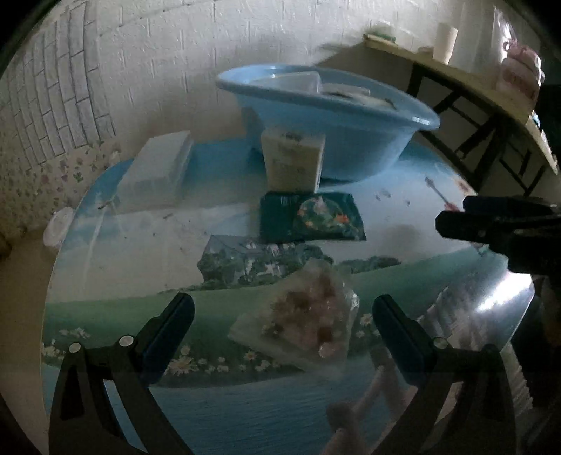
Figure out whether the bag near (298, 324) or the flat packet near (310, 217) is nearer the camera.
Comparing the flat packet near (310, 217) and the bag near (298, 324), the smaller distance from the camera belongs to the bag.

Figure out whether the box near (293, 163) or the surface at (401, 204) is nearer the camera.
Comparing the surface at (401, 204) and the box near (293, 163), the smaller distance from the camera belongs to the box near (293, 163).

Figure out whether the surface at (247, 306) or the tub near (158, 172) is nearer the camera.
Comparing the tub near (158, 172) and the surface at (247, 306), the smaller distance from the camera belongs to the surface at (247, 306).

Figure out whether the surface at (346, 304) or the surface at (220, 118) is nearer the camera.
Comparing the surface at (220, 118) and the surface at (346, 304), the smaller distance from the camera belongs to the surface at (346, 304).

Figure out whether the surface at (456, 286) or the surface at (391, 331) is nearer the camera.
Comparing the surface at (391, 331) and the surface at (456, 286), the smaller distance from the camera belongs to the surface at (391, 331).

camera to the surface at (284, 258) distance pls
The surface at (284, 258) is at a depth of 14.9 centimetres.

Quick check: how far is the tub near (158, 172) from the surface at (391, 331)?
The direct distance between the tub near (158, 172) and the surface at (391, 331) works out to 20.4 centimetres.

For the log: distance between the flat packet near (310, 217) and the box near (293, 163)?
The distance separating the flat packet near (310, 217) and the box near (293, 163) is roughly 4.4 centimetres.

